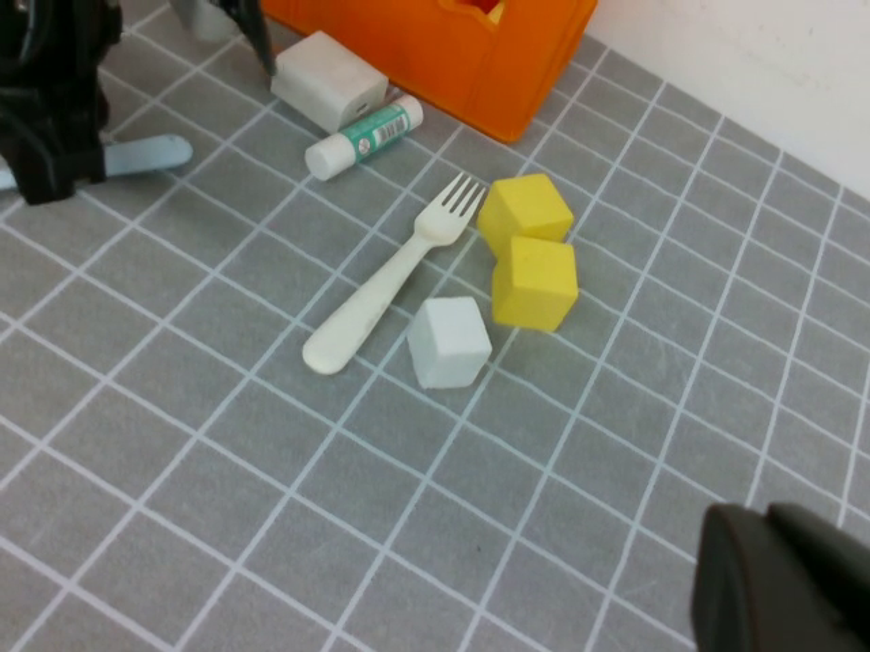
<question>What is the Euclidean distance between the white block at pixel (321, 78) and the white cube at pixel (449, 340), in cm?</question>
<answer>Approximately 19.1 cm.</answer>
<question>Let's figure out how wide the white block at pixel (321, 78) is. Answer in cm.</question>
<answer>Approximately 5.8 cm.</answer>
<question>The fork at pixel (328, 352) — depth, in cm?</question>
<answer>Approximately 39.0 cm.</answer>
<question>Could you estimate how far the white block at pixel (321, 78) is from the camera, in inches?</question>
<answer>Approximately 18.6 in.</answer>
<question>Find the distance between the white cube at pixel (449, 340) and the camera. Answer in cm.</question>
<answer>Approximately 37.8 cm.</answer>
